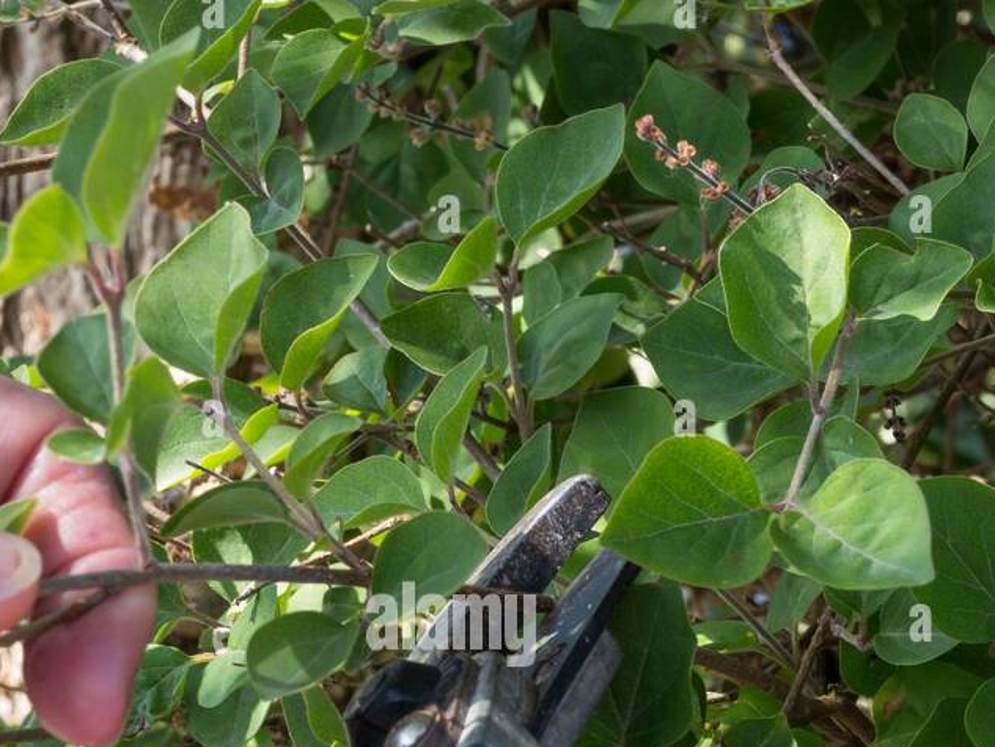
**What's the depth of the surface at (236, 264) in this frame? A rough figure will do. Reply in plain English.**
Approximately 46 centimeters.

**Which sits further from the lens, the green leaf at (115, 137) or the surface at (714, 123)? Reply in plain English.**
The surface at (714, 123).

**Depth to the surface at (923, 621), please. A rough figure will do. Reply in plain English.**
It's 51 centimeters away.

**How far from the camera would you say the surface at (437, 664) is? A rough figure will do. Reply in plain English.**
I'd say 50 centimeters.

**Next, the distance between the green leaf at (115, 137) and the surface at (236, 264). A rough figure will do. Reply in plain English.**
Approximately 6 centimeters.

